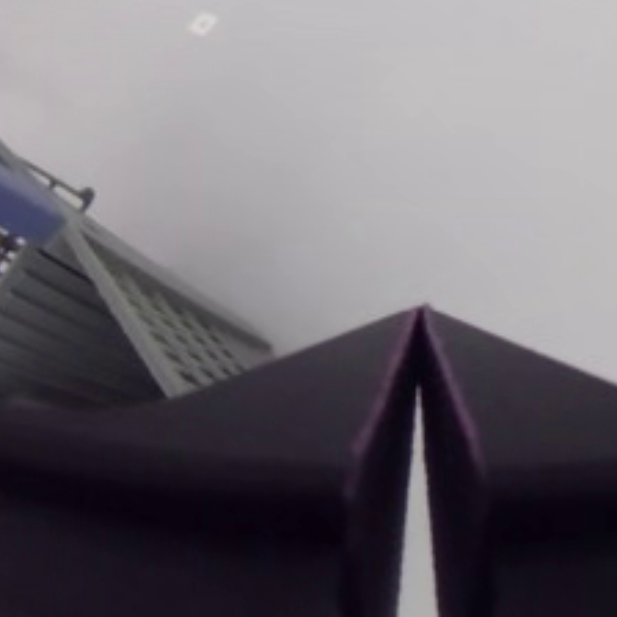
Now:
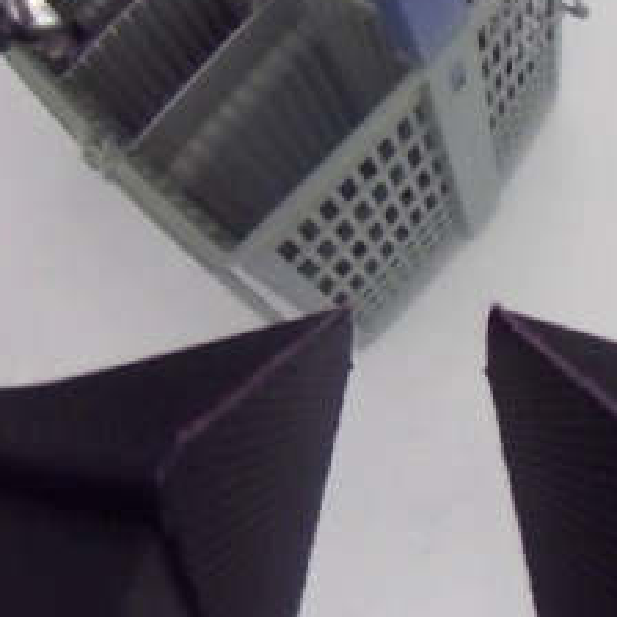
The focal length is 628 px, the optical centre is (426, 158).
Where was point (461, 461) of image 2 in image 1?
out of view
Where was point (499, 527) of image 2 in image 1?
out of view
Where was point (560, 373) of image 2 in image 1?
on the gripper
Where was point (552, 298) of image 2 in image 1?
out of view
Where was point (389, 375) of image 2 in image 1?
out of view
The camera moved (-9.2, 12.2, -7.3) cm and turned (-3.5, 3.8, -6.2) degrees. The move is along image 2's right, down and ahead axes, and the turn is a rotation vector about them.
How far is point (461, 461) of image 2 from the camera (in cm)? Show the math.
In image 1: out of view, so can't triangulate
Estimated depth ≈ 21.0 cm
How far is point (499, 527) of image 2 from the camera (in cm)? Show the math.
In image 1: out of view, so can't triangulate
Estimated depth ≈ 19.5 cm
